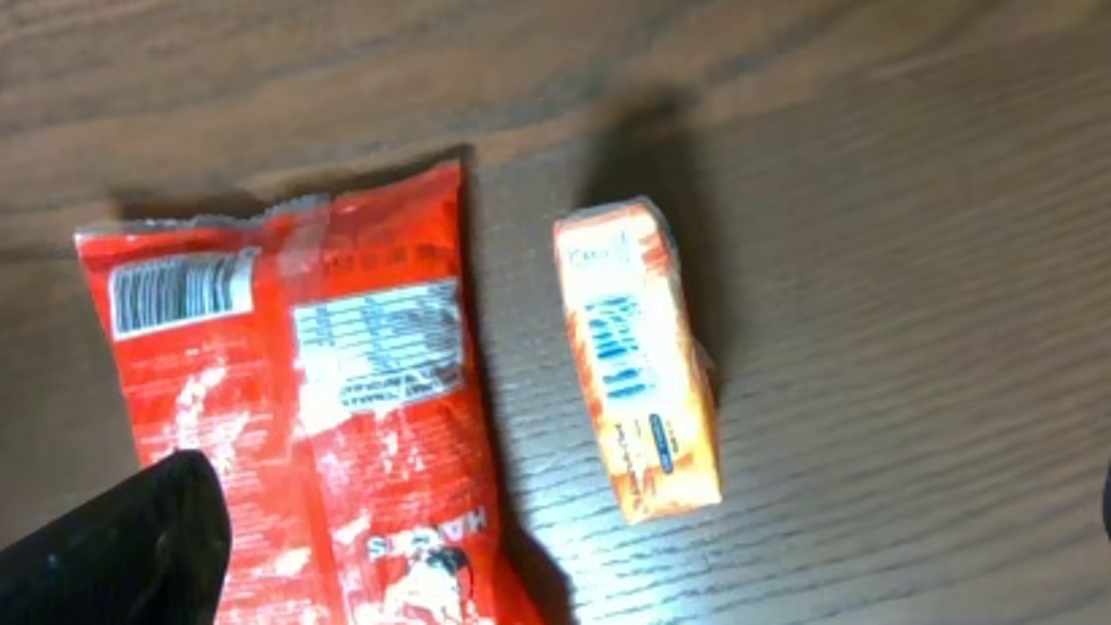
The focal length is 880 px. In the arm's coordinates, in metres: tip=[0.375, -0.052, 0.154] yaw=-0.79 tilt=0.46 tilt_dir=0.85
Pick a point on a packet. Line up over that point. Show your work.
Packet: pixel (631, 339)
Going straight down, the gripper lands at: (662, 353)
Offset right in the picture ≈ -0.007 m
Offset up in the picture ≈ 0.003 m
Picture right, in the arm's axes = (cos(yaw), sin(yaw)) = (cos(-0.79), sin(-0.79)) = (0.704, -0.710)
Picture up, in the arm's axes = (-sin(yaw), cos(yaw)) = (0.710, 0.704)
Move = offset right × picture right + offset up × picture up = -0.007 × (0.704, -0.710) + 0.003 × (0.710, 0.704) = (-0.003, 0.007) m
New position = tip + move = (0.375, -0.052) + (-0.003, 0.007) = (0.372, -0.045) m
Length of the move = √((-0.003)² + 0.007²) = 0.008 m
Lined up to begin with (within 0.02 m)? 0.008 < 0.02, so yes
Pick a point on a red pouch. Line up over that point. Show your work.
Red pouch: pixel (282, 317)
Going straight down, the gripper lands at: (662, 353)
Offset right in the picture ≈ -0.100 m
Offset up in the picture ≈ 0.005 m
Picture right, in the arm's axes = (cos(yaw), sin(yaw)) = (cos(-0.79), sin(-0.79)) = (0.704, -0.710)
Picture up, in the arm's axes = (-sin(yaw), cos(yaw)) = (0.710, 0.704)
Move = offset right × picture right + offset up × picture up = -0.100 × (0.704, -0.710) + 0.005 × (0.710, 0.704) = (-0.067, 0.075) m
New position = tip + move = (0.375, -0.052) + (-0.067, 0.075) = (0.308, 0.023) m
Length of the move = √((-0.067)² + 0.075²) = 0.101 m
Lined up to begin with (within 0.02 m)? 0.101 ≥ 0.02, so no
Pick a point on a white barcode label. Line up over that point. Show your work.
White barcode label: pixel (174, 290)
Going straight down, the gripper lands at: (662, 353)
Offset right in the picture ≈ -0.132 m
Offset up in the picture ≈ 0.012 m
Picture right, in the arm's axes = (cos(yaw), sin(yaw)) = (cos(-0.79), sin(-0.79)) = (0.704, -0.710)
Picture up, in the arm's axes = (-sin(yaw), cos(yaw)) = (0.710, 0.704)
Move = offset right × picture right + offset up × picture up = -0.132 × (0.704, -0.710) + 0.012 × (0.710, 0.704) = (-0.084, 0.102) m
New position = tip + move = (0.375, -0.052) + (-0.084, 0.102) = (0.291, 0.050) m
Length of the move = √((-0.084)² + 0.102²) = 0.132 m
Lined up to begin with (within 0.02 m)? 0.132 ≥ 0.02, so no
